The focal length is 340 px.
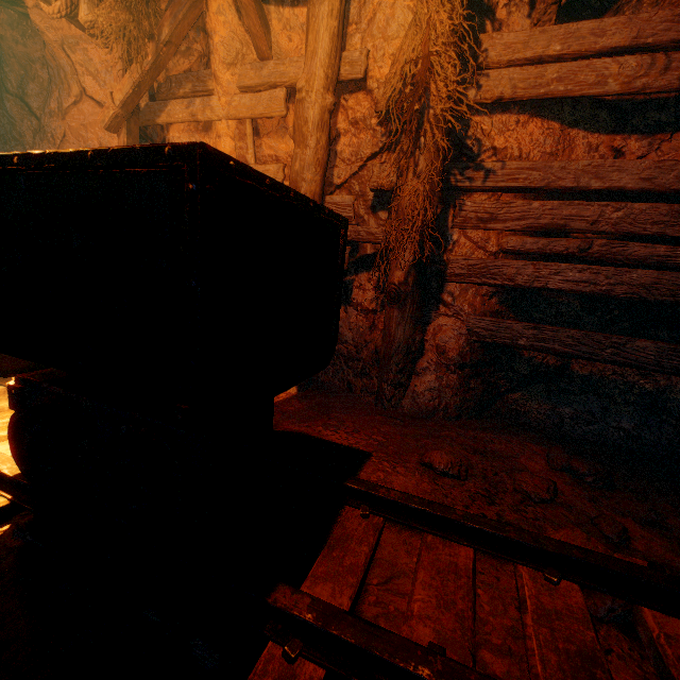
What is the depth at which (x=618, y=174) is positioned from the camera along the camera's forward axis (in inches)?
103

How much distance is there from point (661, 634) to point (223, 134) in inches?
196

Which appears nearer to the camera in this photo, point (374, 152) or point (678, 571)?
point (678, 571)

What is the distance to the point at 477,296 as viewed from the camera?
3154 mm

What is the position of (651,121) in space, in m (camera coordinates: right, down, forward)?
(2.57, -1.80, 2.81)

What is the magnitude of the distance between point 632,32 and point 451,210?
166 centimetres

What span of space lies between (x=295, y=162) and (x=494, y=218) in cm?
191

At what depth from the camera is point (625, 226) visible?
2660 mm

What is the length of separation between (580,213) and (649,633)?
2712 millimetres

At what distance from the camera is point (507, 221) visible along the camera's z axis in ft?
9.69

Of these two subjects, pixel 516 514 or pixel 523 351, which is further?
pixel 523 351

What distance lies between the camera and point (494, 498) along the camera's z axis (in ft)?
6.88

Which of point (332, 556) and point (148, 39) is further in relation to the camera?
point (148, 39)

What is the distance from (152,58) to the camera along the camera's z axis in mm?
3635

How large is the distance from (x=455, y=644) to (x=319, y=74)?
3971 millimetres

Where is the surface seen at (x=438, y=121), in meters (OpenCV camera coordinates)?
(0.80, -1.77, 2.76)

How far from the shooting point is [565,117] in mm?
2920

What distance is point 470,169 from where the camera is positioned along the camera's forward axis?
9.81 ft

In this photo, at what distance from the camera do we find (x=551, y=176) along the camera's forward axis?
2.78 m

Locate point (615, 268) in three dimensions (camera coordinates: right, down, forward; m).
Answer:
(2.21, -0.57, 2.72)

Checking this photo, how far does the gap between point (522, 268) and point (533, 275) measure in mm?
114

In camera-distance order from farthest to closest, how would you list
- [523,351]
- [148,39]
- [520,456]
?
[148,39] → [523,351] → [520,456]

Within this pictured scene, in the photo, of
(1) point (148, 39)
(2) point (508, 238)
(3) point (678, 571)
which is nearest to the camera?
(3) point (678, 571)
